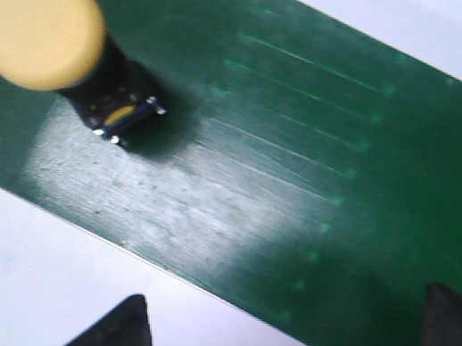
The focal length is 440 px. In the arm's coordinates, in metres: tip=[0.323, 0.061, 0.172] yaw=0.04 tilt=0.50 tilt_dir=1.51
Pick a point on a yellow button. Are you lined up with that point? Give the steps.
Yellow button: at (52, 39)
Spot straight below the gripper: (282, 300)
Gap right in the picture ≈ -0.071 m
Gap up in the picture ≈ 0.086 m
Picture right, in the arm's axes = (cos(yaw), sin(yaw)) = (cos(0.04), sin(0.04)) = (0.999, 0.040)
Picture up, in the arm's axes = (-sin(yaw), cos(yaw)) = (-0.040, 0.999)
Move = gap right × picture right + gap up × picture up = -0.071 × (0.999, 0.040) + 0.086 × (-0.040, 0.999) = (-0.074, 0.083) m
Target = tip + move = (0.323, 0.061) + (-0.074, 0.083) = (0.249, 0.144) m
Length of the move = √((-0.074)² + 0.083²) = 0.111 m
Lined up (within 0.02 m)? 0.111 ≥ 0.02, so no
